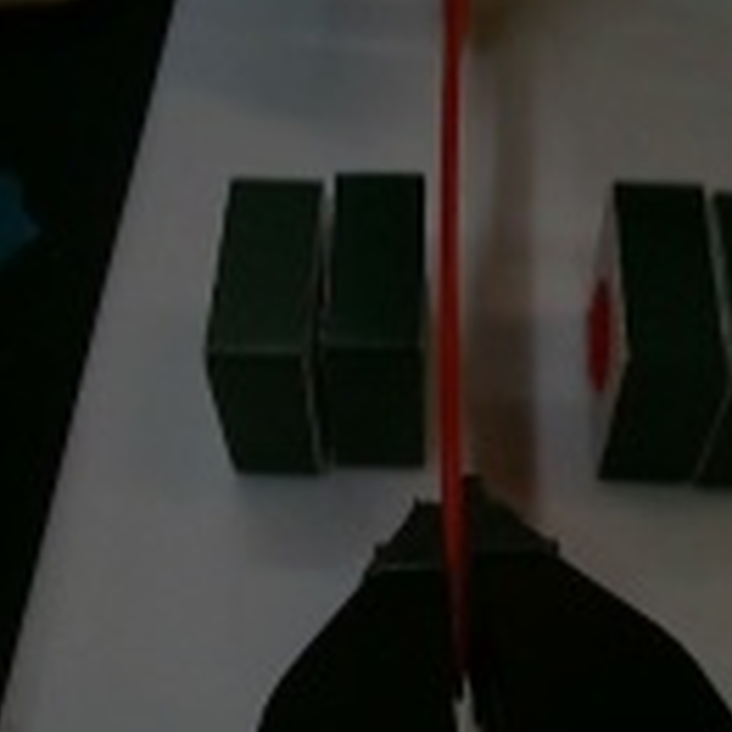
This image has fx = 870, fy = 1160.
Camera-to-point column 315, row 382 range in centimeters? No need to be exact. About 17 cm
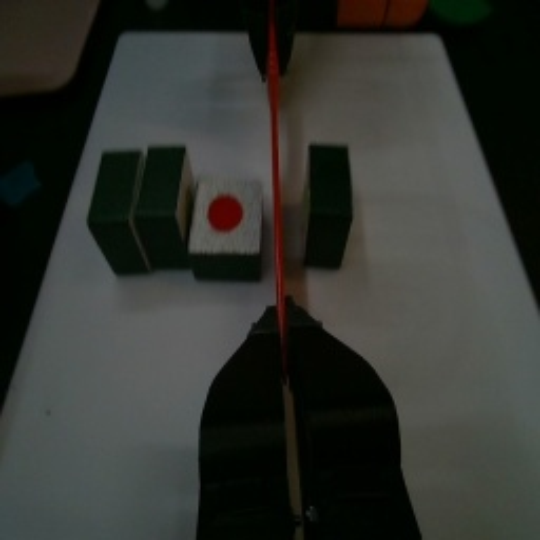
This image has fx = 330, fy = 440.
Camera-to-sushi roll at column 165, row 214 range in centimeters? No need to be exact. About 14 cm
